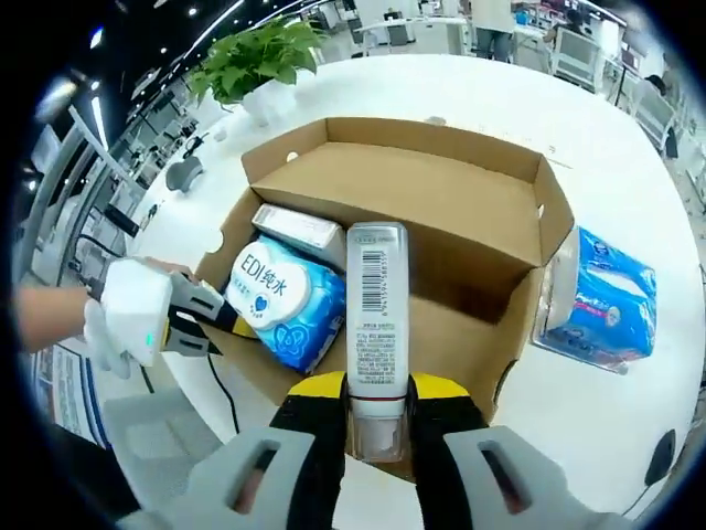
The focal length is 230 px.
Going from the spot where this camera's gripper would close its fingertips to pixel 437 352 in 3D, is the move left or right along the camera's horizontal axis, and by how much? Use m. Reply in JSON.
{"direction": "right", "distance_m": 0.049}

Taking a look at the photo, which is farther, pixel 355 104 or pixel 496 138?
pixel 355 104

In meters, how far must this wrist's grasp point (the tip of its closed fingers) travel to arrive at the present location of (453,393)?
0.051

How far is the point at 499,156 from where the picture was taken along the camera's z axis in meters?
0.206

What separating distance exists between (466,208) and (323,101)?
0.558 metres

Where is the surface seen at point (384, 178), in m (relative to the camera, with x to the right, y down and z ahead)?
(0.013, -0.087, 0.208)

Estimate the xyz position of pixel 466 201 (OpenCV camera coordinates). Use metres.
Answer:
(0.079, -0.057, 0.175)

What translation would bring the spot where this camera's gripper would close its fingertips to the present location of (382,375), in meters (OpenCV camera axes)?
(-0.006, -0.009, -0.034)

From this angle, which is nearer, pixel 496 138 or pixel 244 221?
pixel 496 138

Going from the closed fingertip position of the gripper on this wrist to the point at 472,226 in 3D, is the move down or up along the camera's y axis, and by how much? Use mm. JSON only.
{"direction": "up", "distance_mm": 86}

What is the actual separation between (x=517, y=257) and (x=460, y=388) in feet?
0.297

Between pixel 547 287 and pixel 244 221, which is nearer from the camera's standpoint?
pixel 547 287

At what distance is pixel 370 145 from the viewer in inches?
10.97

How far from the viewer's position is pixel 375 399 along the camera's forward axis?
9.3 cm

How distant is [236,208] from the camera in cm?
22.6

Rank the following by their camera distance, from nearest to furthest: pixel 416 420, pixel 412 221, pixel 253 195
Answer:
1. pixel 416 420
2. pixel 412 221
3. pixel 253 195

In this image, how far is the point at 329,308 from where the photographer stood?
195mm

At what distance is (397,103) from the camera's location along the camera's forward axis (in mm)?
397

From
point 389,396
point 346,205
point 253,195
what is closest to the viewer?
point 389,396

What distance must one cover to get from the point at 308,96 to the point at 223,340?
0.709 m

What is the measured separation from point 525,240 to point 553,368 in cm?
13.2

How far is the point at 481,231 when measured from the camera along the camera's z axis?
0.147 metres

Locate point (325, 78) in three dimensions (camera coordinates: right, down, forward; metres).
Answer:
(-0.160, -0.683, 0.610)

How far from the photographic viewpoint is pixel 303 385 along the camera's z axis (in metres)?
0.090

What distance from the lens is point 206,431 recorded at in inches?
8.29

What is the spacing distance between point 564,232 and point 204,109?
1.431 metres

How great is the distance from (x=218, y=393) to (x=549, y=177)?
0.448 m
